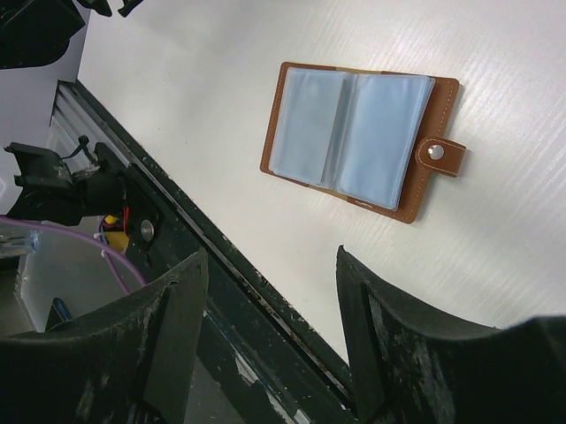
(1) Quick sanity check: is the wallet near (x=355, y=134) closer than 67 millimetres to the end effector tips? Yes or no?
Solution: No.
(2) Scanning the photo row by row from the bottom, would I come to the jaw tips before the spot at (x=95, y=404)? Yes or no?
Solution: No.
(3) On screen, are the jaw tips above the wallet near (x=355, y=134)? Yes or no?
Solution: No.
